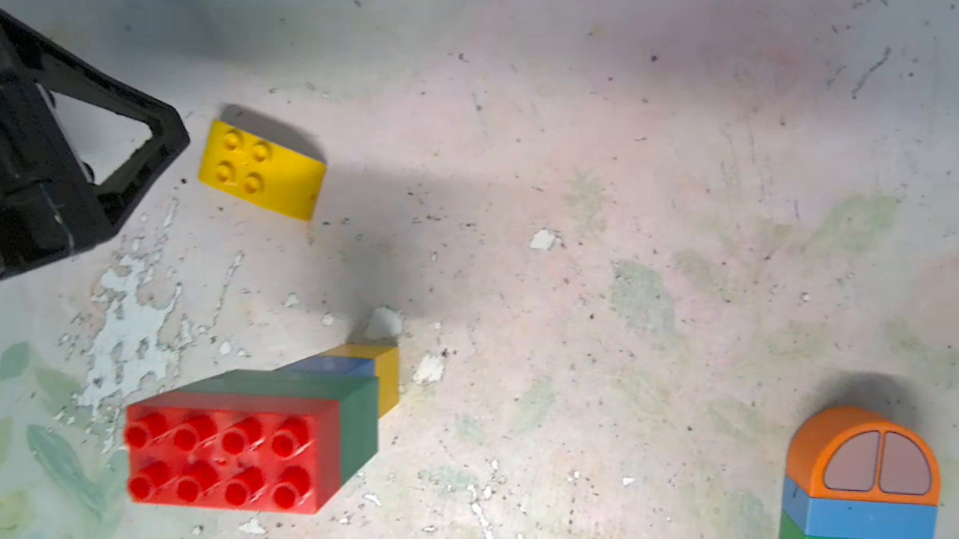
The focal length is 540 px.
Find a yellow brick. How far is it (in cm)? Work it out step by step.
Pixel: (251, 169)
Opposite edges: (249, 201), (273, 143)
Apparent span = √((273 - 249)² + (201 - 143)²) = 63 px
True span ≈ 3.1 cm
Depth = focal length × true span / apparent span = 540 × 3.1 / 63 = 26.6 cm
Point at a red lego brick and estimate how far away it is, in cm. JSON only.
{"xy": [224, 452], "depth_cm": 17.4}
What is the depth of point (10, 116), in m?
0.146
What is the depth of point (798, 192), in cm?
28.6
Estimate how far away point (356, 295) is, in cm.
30.5
